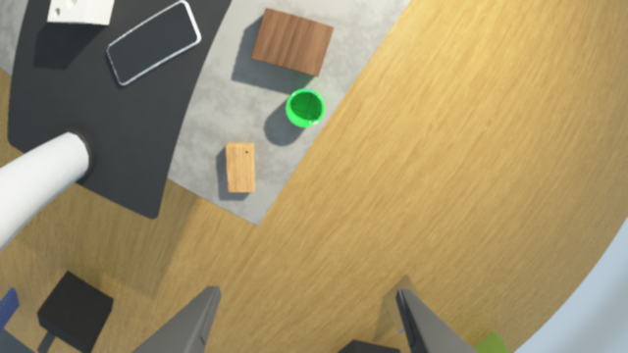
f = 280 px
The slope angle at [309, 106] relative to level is 0°.
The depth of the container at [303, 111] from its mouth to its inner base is 28 millimeters.
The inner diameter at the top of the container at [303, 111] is 44 millimeters.
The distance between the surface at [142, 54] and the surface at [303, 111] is 247 millimeters.
